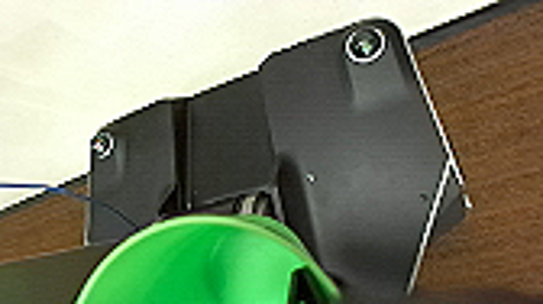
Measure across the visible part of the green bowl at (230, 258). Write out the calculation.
Real size ≈ 9.1 cm
Opposite edges: (101, 258), (311, 258)
Size in the image = 311 - 101 = 210 px
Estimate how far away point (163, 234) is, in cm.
13.4
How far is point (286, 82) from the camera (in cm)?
47.6
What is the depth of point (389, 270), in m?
0.358
